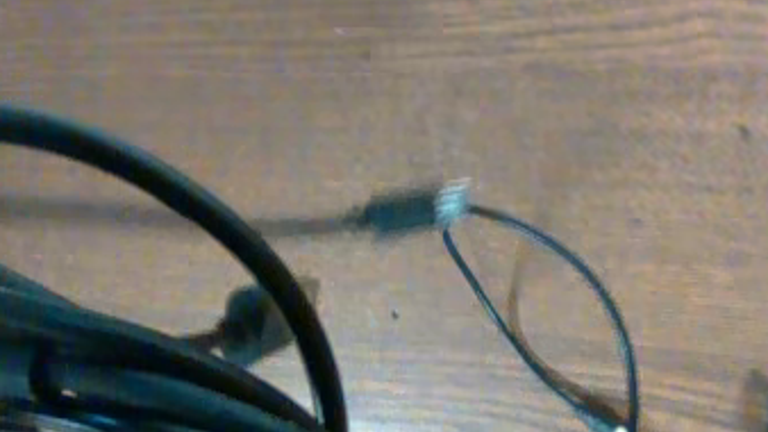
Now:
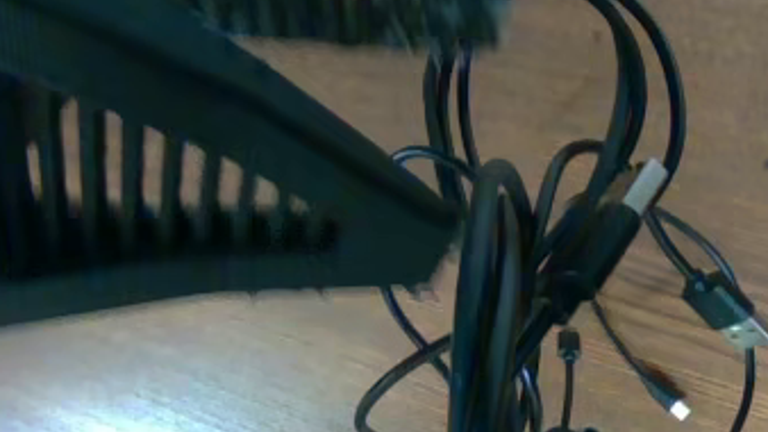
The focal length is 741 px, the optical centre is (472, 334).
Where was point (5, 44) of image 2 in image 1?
moved
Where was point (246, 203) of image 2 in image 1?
moved
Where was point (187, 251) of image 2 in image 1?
moved
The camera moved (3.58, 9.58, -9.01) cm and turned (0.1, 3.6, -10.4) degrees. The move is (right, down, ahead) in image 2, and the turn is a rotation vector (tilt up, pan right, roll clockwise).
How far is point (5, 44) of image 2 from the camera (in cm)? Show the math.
In image 1: it moved, so can't triangulate
Depth ≈ 6.8 cm
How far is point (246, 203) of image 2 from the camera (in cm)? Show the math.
In image 1: it moved, so can't triangulate
Depth ≈ 9.4 cm
